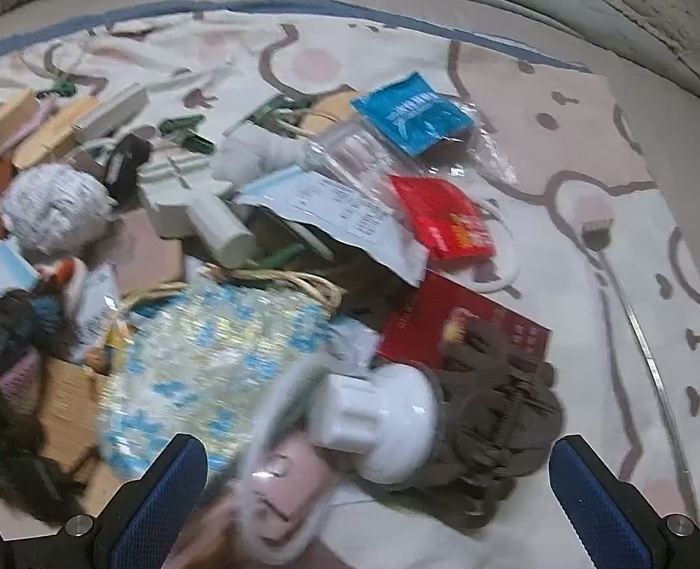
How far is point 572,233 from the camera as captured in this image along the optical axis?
27.1 centimetres

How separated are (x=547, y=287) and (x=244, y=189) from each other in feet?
0.634

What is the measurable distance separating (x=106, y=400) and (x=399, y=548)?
0.478ft

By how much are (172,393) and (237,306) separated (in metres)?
0.049

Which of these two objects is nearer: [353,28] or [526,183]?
[526,183]

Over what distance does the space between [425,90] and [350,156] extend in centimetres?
8.9

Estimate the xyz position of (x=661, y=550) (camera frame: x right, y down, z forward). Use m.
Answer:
(0.060, 0.050, 0.048)

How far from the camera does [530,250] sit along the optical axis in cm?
25.7

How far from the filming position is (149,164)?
21.9cm

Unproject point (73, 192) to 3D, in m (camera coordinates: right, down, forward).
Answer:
(-0.142, -0.050, 0.170)

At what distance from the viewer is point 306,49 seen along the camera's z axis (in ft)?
1.065

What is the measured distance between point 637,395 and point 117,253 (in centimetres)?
32.7

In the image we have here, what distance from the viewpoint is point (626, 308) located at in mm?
241

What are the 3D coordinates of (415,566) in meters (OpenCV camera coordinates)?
(0.028, 0.127, 0.150)

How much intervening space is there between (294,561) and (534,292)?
20.6 centimetres

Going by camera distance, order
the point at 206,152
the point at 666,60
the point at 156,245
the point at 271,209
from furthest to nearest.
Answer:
the point at 666,60, the point at 206,152, the point at 156,245, the point at 271,209

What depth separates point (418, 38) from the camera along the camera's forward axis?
1.135 feet

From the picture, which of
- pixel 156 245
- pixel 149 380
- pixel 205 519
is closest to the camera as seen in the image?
pixel 205 519

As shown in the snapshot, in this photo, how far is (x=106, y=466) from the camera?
0.465ft

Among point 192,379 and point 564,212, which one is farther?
point 564,212

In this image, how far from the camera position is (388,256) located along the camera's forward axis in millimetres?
177

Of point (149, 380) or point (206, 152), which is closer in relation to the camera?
point (149, 380)

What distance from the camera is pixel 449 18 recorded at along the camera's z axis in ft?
1.558
